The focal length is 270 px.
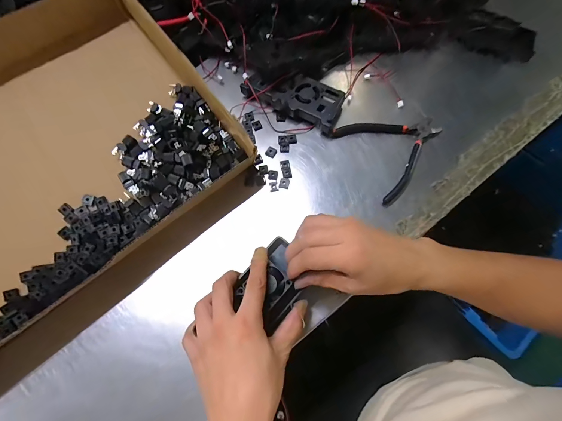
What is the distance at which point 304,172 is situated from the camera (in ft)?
1.221

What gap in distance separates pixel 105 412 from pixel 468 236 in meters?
1.233

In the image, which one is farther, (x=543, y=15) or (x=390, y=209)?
(x=543, y=15)

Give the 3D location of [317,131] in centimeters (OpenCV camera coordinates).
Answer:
(5.4, -11.6, 39.6)

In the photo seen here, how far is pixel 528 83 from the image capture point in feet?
1.321

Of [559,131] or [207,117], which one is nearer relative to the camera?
[207,117]

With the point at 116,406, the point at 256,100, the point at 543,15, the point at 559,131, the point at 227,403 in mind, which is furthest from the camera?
the point at 559,131

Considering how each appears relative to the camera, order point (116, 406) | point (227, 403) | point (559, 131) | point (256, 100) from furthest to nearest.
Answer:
point (559, 131)
point (256, 100)
point (116, 406)
point (227, 403)

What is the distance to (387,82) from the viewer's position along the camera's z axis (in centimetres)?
41.6

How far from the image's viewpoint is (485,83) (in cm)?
40.5

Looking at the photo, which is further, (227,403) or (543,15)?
(543,15)

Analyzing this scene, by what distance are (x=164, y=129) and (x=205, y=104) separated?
2.62 inches

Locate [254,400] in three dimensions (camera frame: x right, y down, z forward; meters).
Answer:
(-0.021, 0.149, 0.211)

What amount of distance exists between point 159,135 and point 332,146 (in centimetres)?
23.3

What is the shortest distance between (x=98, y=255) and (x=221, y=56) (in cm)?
35.2

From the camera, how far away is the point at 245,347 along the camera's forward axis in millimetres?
228

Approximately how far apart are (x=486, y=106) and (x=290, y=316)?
410mm

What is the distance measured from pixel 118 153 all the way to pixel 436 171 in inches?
16.63

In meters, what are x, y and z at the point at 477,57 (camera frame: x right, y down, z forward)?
(0.303, -0.236, 0.415)

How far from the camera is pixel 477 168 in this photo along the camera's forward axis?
36.7 cm

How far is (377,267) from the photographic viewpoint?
0.234 meters

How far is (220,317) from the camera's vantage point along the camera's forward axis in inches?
10.06

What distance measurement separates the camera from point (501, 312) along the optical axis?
0.960ft
